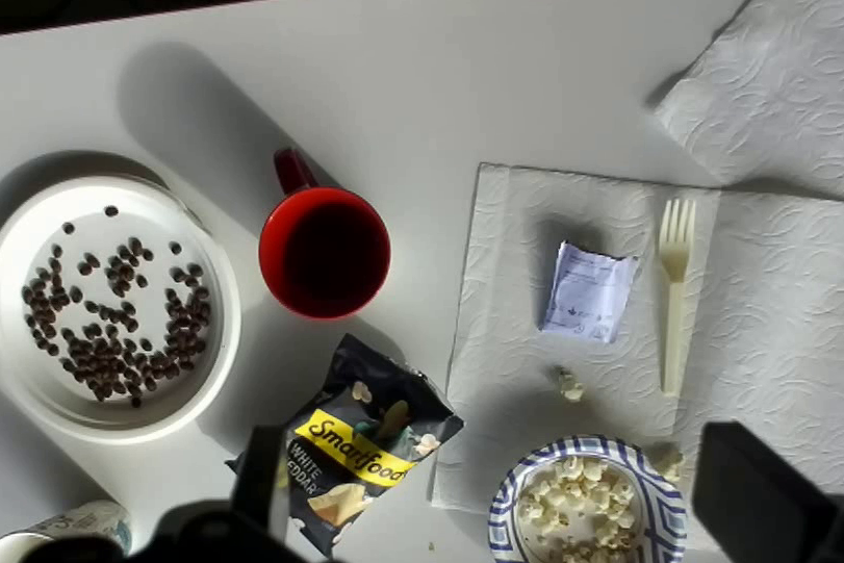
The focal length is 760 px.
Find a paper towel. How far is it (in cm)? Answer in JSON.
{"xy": [814, 327], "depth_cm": 57.4}
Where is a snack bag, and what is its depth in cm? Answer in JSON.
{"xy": [361, 453], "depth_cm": 58.0}
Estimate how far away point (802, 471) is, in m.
0.59
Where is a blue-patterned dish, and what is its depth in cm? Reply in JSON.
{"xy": [661, 526], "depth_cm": 58.7}
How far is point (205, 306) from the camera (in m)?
0.62
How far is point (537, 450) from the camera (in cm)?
58.0
